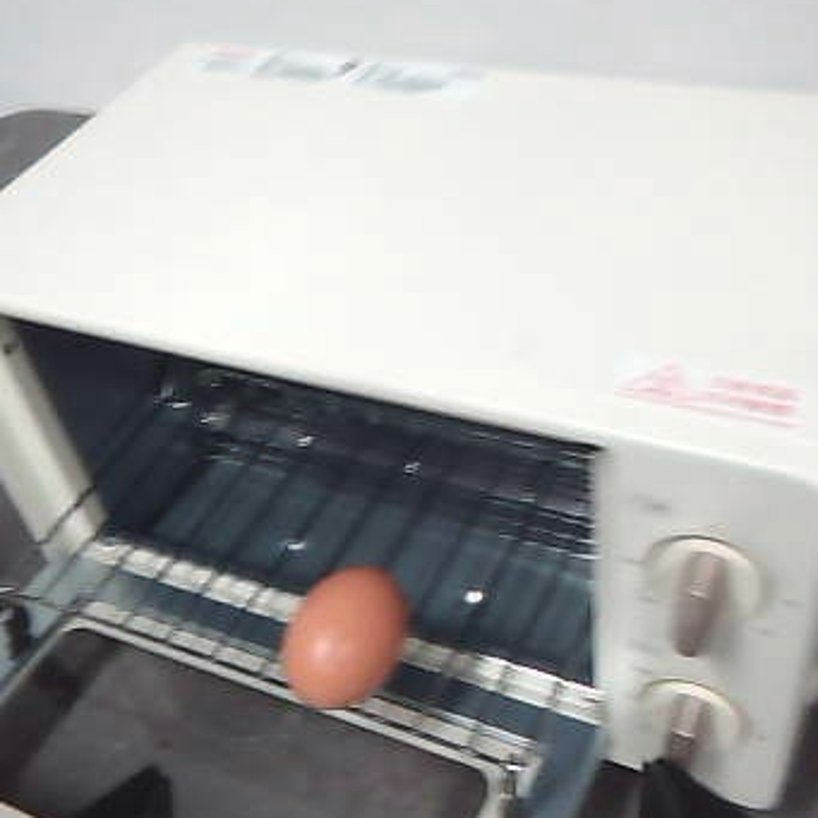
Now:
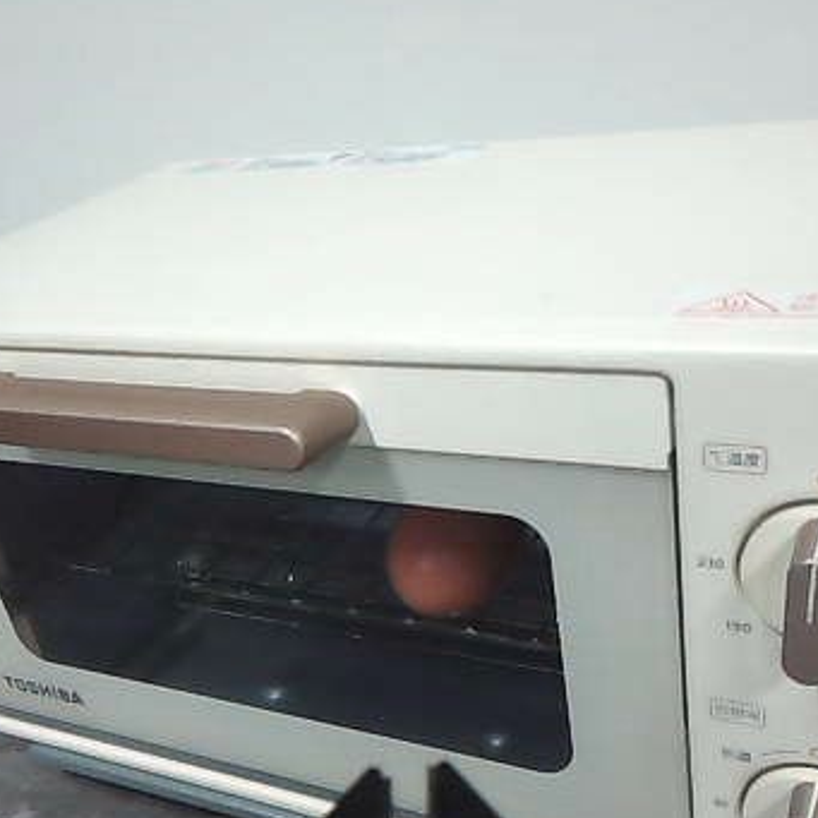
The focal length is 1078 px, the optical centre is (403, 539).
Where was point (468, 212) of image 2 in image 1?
[459, 197]
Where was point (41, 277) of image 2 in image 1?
[88, 240]
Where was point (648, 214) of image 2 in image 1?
[609, 231]
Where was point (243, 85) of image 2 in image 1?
out of view
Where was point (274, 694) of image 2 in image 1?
[290, 548]
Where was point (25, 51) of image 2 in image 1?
out of view
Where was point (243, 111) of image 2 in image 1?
out of view
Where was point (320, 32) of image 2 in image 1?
out of view
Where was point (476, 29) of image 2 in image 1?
out of view
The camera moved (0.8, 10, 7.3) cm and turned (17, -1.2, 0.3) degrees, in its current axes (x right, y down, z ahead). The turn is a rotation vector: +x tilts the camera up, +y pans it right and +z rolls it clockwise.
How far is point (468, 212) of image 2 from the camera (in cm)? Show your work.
Match in image 1: (459, 197)
Lens distortion: small
Corrected for the turn = (459, 197) rotated by (-17, 1.2, -0.3) degrees = (478, 527)
Parallax in y = 527 − 212 = 315 px
Pixels from centre = 527 − 539 = -12 px
Depth = (focal length × move down − pixels from centre × move ahead) ÷ parallax = (1078 × 10 − (-12) × 7.3) ÷ 315 = (10780 − (-87.6)) ÷ 315 = 10867.6 ÷ 315 = 34.5 cm
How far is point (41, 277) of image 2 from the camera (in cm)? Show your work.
Match in image 1: (88, 240)
Lens distortion: small
Corrected for the turn = (88, 240) rotated by (-17, 1.2, -0.3) degrees = (123, 569)
Parallax in y = 569 − 277 = 292 px
Pixels from centre = 569 − 539 = 30 px
Depth = (focal length × move down − pixels from centre × move ahead) ÷ parallax = (1078 × 10 − 30 × 7.3) ÷ 292 = (10780 − 219) ÷ 292 = 10561 ÷ 292 = 36.2 cm
